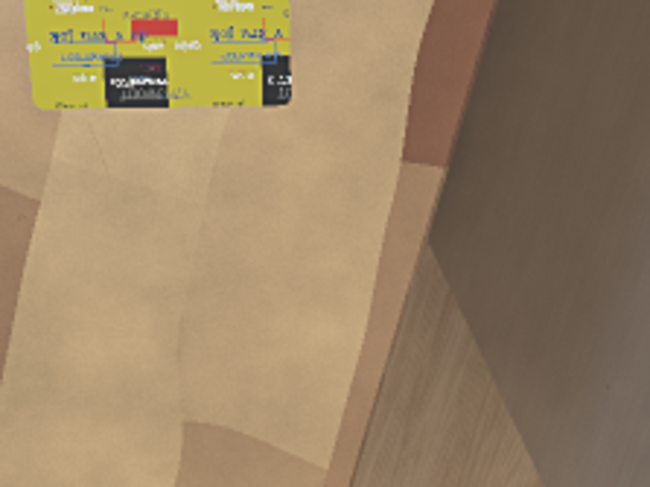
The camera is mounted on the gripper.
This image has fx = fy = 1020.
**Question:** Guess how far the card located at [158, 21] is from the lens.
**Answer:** Maybe 13.2 inches.

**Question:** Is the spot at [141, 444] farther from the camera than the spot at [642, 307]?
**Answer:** no

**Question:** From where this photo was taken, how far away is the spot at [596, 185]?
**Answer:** Approximately 24.0 inches.

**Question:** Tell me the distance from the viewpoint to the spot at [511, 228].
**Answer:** 30.2 inches from the camera.

